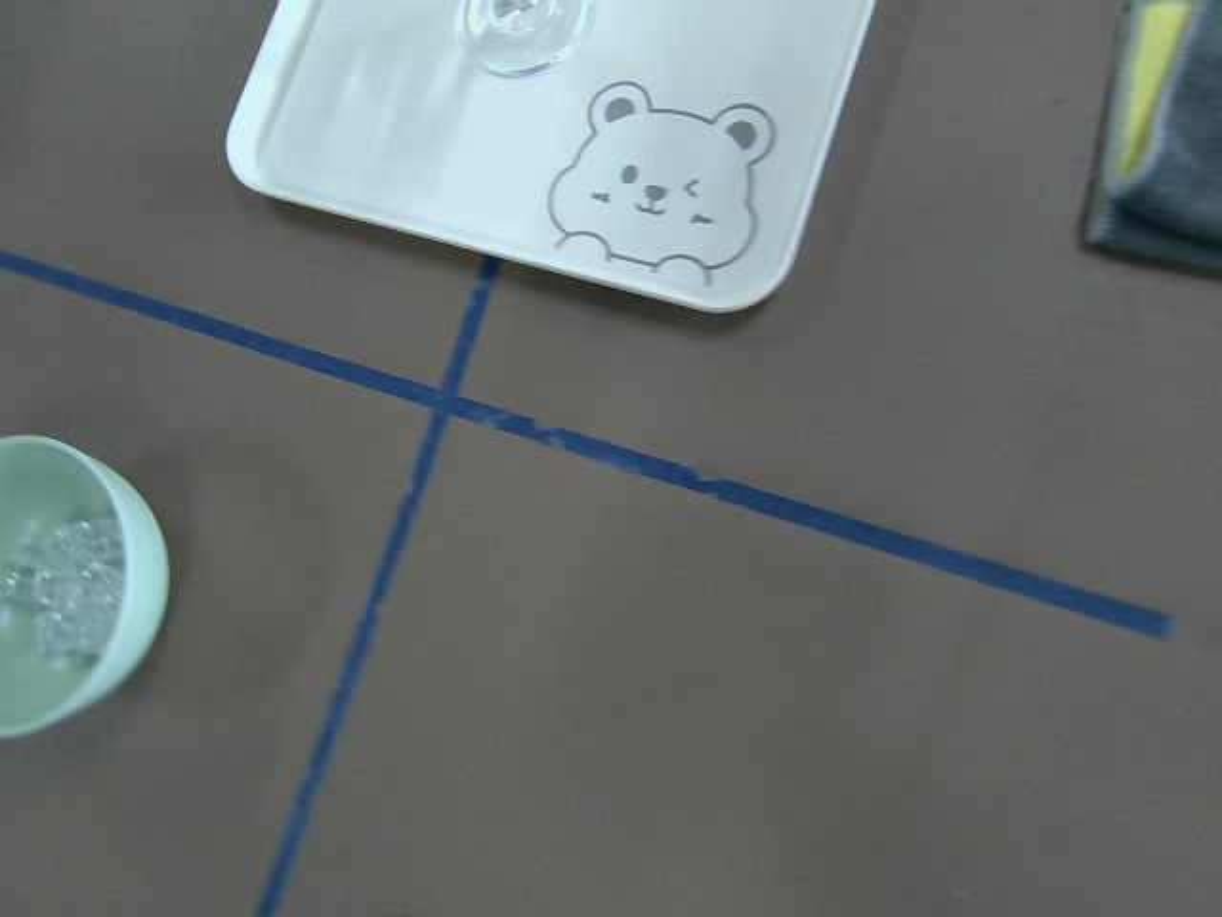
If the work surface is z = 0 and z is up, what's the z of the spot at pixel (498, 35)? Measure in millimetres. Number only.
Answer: 0
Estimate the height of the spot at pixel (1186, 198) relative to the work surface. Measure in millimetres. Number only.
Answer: 19
